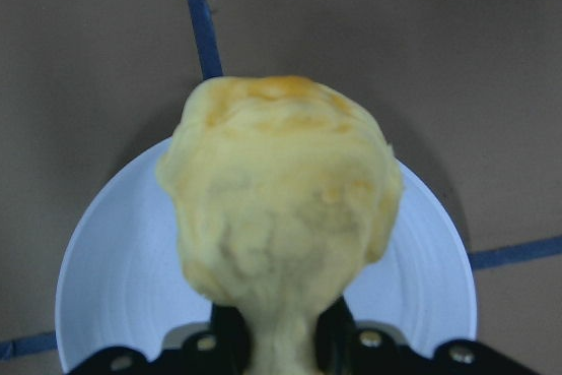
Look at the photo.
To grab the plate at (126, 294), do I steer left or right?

left

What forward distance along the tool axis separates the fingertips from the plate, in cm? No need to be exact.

roughly 8 centimetres

